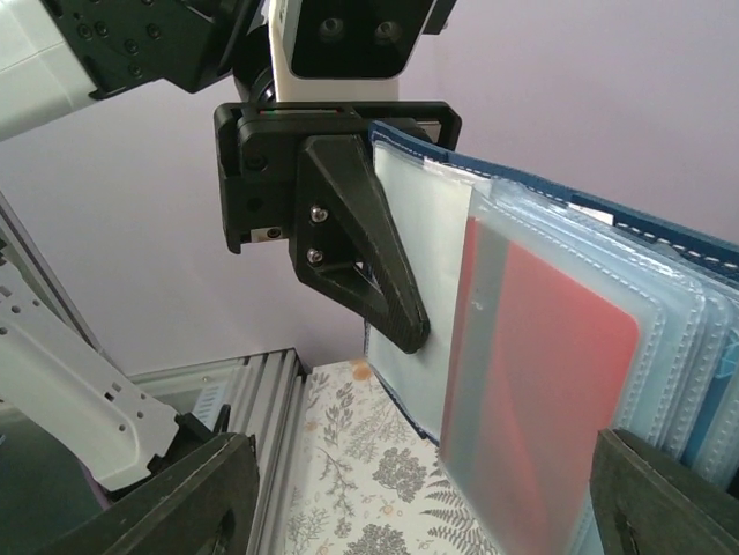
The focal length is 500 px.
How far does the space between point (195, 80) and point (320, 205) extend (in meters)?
0.112

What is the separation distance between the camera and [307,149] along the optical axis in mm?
175

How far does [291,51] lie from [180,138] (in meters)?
0.510

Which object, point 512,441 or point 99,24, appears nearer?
point 512,441

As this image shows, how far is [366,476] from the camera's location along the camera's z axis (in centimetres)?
54.6

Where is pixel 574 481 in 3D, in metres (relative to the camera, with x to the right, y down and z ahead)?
(0.044, 0.043, 0.101)

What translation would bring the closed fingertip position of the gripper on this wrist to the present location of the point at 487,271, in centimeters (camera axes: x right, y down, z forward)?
(1.8, -3.6, 2.7)

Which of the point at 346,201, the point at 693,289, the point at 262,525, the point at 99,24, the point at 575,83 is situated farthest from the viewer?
the point at 575,83

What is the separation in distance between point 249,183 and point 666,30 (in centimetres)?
57.3

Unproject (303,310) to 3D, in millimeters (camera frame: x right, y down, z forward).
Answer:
(-96, 49, 746)

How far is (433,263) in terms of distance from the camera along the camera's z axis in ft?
0.484

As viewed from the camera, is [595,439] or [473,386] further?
[473,386]

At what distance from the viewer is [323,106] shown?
191 millimetres

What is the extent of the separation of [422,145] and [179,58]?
0.154m

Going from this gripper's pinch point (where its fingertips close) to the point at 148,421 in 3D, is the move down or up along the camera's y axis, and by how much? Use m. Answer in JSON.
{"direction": "down", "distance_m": 0.085}

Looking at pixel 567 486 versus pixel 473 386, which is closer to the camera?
pixel 567 486

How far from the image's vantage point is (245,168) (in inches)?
7.25

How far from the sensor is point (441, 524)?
1.560 ft

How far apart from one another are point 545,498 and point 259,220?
145 mm

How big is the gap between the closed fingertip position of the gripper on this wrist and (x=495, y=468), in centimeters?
4.4

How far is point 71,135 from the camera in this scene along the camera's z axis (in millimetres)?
629

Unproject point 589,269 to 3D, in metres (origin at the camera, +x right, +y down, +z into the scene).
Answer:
(0.042, -0.001, 0.091)

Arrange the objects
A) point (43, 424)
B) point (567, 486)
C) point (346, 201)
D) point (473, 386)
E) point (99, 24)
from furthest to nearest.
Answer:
point (43, 424), point (99, 24), point (346, 201), point (473, 386), point (567, 486)

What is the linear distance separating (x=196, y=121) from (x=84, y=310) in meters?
0.340

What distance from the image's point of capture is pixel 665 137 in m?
0.594

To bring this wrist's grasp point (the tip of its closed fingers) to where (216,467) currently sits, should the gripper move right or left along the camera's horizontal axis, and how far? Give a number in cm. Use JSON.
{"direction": "left", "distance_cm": 3.7}

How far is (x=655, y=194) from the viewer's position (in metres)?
0.632
